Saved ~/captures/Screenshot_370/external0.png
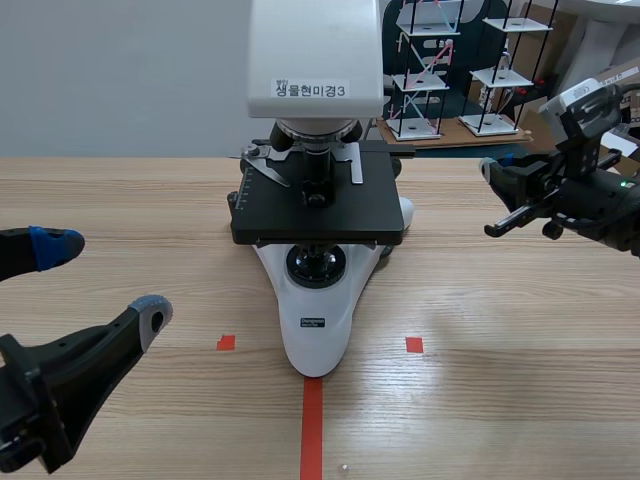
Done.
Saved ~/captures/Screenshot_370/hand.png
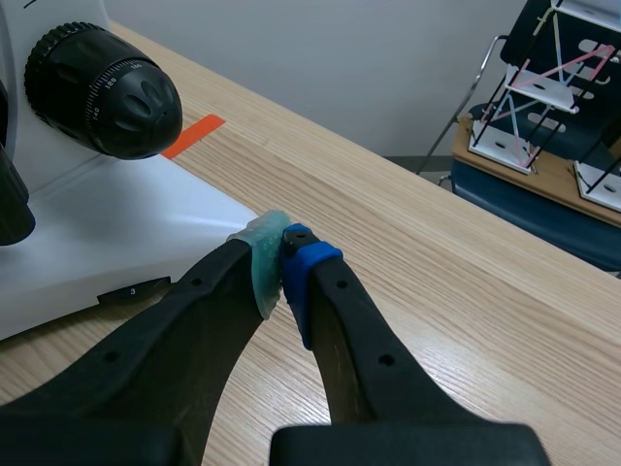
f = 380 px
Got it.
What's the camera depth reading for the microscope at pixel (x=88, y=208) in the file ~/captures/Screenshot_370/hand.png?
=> 8.4 inches
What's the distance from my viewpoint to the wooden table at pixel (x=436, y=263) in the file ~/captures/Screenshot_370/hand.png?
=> 12.5 inches
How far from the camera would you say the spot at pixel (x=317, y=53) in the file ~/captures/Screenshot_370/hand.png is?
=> 45.9 inches
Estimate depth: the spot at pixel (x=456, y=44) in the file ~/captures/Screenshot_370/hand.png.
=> 42.1 inches
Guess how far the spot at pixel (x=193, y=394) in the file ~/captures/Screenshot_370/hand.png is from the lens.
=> 3.3 inches
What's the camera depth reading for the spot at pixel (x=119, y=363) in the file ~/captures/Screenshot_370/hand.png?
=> 2.6 inches
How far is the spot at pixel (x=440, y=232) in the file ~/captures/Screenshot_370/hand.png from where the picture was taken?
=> 13.4 inches
